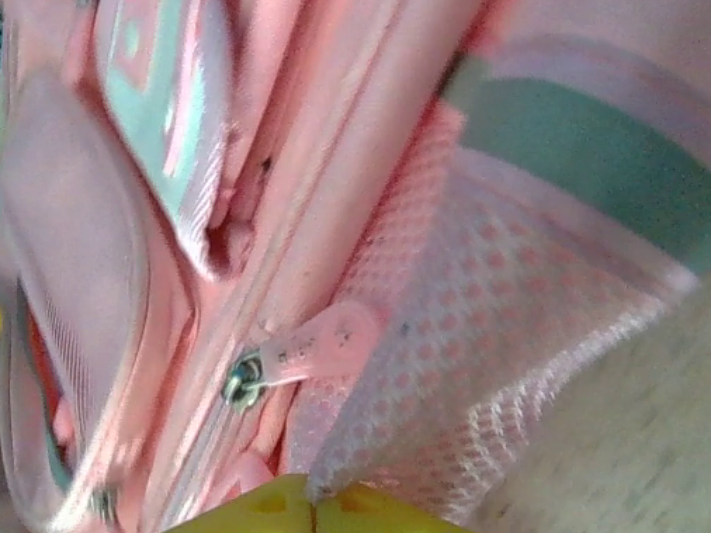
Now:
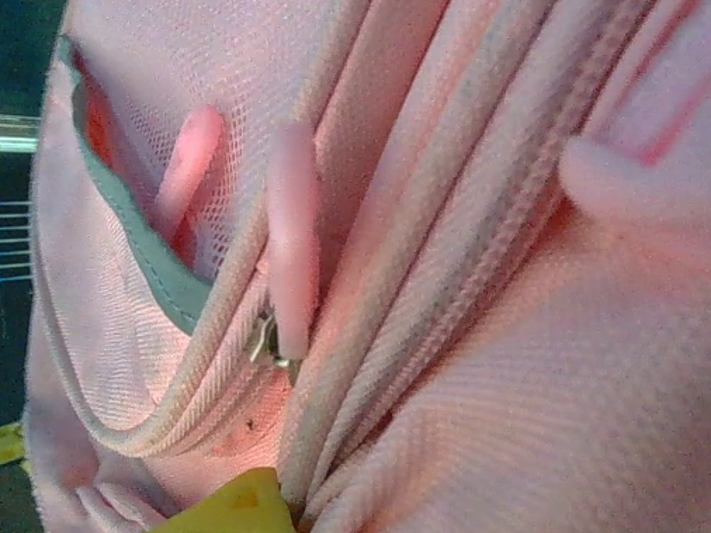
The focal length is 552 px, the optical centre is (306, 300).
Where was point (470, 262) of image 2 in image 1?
out of view
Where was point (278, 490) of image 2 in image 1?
on the gripper
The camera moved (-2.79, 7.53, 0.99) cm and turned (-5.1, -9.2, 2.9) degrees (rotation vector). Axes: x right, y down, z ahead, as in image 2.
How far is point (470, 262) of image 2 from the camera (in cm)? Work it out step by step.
Match in image 1: out of view, so can't triangulate
Depth by eye ≈ 6.2 cm
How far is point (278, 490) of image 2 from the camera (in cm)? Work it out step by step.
Match in image 1: it moves with the camera, so can't triangulate
Depth by eye ≈ 8.1 cm
